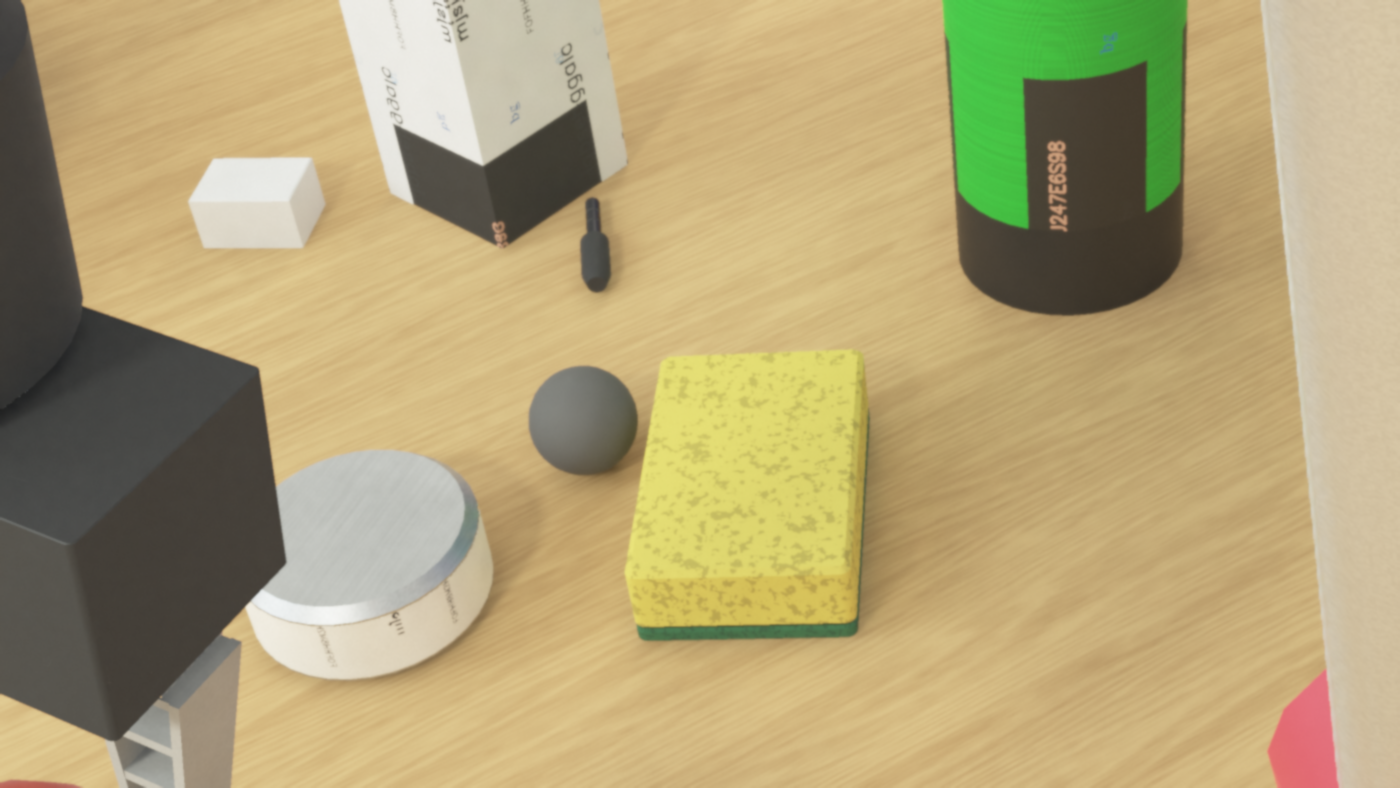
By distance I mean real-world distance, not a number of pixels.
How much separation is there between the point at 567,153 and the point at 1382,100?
62.0cm

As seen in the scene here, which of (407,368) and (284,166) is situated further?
(284,166)

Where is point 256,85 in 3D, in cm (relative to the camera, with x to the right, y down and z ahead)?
(-21.3, -14.8, 103.5)

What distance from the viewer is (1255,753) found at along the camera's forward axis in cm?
65.0

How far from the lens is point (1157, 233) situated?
0.81 metres

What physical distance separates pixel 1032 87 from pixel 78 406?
19.67 inches

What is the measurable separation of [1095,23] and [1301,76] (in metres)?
0.43

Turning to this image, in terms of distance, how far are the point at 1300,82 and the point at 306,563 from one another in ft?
1.52

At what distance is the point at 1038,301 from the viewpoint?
32.32 inches

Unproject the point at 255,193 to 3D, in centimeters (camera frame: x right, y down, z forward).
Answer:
(-18.9, -8.5, 91.3)

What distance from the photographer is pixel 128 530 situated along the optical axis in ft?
1.01

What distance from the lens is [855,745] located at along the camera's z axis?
0.67 meters

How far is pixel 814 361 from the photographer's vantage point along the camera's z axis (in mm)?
769

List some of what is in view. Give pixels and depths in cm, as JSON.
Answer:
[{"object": "plug", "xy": [594, 250], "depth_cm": 87.3}, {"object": "sponge", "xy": [752, 498], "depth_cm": 71.8}]

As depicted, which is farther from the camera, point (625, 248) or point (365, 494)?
point (625, 248)

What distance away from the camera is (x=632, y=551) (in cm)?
70.6

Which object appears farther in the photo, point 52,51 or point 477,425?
point 52,51

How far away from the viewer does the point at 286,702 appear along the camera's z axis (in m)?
0.72
